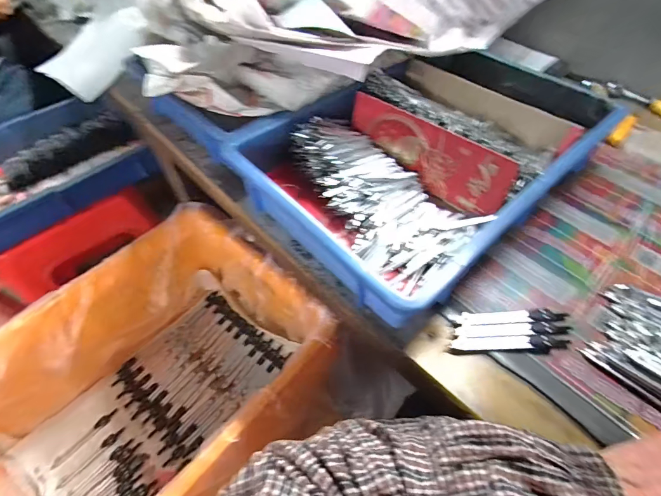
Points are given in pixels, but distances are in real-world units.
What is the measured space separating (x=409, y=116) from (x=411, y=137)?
0.026 meters

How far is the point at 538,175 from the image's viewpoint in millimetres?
376

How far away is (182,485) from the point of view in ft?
1.219

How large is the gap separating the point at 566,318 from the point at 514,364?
0.264 ft

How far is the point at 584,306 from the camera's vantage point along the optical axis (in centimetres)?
36.3

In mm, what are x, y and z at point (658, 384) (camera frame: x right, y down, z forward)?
(278, 115, 300)

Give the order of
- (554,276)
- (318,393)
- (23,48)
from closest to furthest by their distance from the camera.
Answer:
(554,276) → (318,393) → (23,48)

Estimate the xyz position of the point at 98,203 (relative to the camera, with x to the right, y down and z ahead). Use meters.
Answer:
(-0.463, -0.088, 0.705)

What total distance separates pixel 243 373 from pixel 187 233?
0.287 meters

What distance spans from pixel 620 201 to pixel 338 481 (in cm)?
50.0

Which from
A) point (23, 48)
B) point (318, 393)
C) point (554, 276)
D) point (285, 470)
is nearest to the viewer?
point (285, 470)

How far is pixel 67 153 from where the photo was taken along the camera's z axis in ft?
2.551

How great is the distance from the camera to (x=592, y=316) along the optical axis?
356mm

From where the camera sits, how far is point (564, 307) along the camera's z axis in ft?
1.192

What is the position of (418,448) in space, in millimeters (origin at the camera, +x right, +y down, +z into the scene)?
(64, 146, 257)

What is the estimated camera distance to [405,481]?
0.749 feet

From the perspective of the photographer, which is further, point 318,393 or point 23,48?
point 23,48

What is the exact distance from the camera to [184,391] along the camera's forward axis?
0.660 meters

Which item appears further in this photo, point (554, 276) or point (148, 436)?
point (148, 436)

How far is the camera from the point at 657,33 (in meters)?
0.550

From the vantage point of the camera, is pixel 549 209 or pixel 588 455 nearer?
pixel 588 455

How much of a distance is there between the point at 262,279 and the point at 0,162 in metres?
0.663

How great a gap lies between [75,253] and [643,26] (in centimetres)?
107.7
